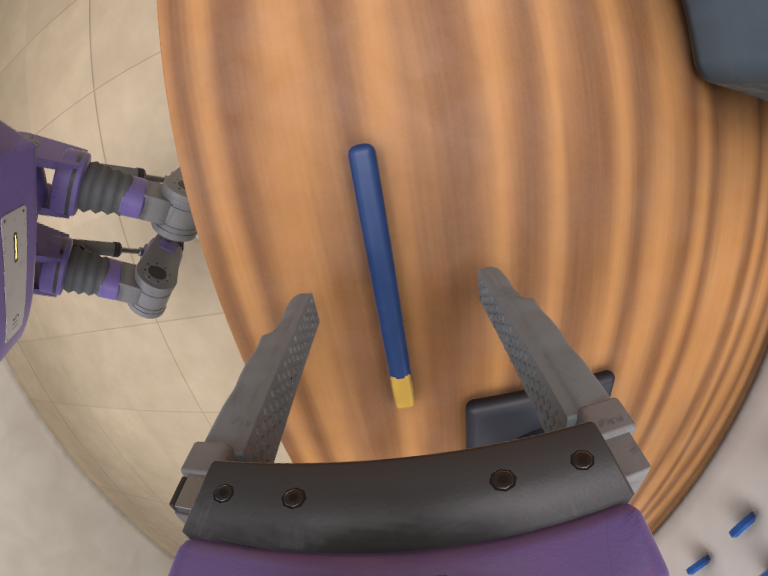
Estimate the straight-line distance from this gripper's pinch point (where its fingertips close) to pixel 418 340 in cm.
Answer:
5.1

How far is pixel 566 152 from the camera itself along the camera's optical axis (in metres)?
0.161

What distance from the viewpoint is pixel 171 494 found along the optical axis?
5.377ft

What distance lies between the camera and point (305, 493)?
53 mm

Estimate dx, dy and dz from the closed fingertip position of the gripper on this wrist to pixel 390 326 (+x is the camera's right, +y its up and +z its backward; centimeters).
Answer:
(-0.2, -1.8, -2.5)

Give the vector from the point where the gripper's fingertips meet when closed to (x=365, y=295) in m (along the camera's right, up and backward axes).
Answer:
(-0.017, 0.000, -0.028)

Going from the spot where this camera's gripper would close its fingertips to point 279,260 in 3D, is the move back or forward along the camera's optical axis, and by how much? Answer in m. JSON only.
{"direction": "forward", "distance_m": 0.020}

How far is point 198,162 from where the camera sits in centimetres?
16.4

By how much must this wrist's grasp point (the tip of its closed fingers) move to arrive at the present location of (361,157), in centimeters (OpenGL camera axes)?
(-1.7, 6.6, 1.2)

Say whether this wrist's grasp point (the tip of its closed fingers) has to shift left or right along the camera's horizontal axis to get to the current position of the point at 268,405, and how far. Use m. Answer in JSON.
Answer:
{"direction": "left", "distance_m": 0.042}

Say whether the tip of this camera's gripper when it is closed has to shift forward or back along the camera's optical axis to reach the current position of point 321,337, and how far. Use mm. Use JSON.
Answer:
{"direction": "forward", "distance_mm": 40}

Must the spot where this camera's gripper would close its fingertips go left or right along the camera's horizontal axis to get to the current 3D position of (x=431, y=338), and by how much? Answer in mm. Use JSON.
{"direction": "right", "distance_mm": 23}

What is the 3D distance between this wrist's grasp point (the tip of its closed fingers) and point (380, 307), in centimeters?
2.3

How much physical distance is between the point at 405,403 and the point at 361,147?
15.8 cm

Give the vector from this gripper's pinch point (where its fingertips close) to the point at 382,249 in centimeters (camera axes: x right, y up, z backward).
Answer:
(-0.7, 2.3, -0.7)

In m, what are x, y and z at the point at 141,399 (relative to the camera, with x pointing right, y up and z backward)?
(-1.140, -0.524, -1.282)

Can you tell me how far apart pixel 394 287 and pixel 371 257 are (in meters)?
0.021

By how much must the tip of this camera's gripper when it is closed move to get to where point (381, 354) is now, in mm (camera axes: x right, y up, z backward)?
(-8, -38, -45)

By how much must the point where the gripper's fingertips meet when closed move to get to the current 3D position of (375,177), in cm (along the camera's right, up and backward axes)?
(-1.0, 5.7, 0.7)
